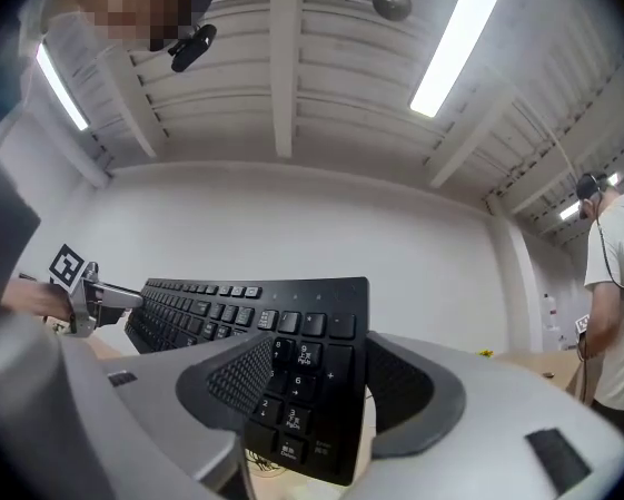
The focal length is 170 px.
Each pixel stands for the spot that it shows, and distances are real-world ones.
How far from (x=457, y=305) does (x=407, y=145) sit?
5.781ft

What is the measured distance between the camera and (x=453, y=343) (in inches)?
45.90

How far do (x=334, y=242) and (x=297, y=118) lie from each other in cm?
124.4

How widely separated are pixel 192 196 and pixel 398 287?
2051 millimetres

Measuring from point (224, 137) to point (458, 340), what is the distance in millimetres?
3210

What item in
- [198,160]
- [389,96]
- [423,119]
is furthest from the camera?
[198,160]

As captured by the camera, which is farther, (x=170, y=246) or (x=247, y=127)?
(x=247, y=127)

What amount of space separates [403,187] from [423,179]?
362 millimetres

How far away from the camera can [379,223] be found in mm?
1487

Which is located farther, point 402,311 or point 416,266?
point 416,266

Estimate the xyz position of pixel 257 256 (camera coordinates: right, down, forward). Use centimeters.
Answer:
(-42.2, 5.3, 126.4)

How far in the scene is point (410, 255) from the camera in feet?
4.629

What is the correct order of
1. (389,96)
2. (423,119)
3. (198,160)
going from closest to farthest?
(389,96) → (423,119) → (198,160)

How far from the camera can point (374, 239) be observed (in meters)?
1.420

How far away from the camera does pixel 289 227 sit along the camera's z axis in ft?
4.509

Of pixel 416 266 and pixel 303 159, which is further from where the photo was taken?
pixel 303 159

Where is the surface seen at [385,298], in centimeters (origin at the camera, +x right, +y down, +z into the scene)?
(58.8, 39.7, 125.5)

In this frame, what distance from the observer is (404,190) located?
5.349 feet

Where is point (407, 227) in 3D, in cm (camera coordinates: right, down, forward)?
(94.6, -21.7, 150.8)

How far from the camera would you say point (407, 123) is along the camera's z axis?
4.146ft

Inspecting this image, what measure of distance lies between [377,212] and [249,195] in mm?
1215

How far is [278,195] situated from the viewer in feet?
4.820

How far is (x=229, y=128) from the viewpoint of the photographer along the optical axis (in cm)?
146.8
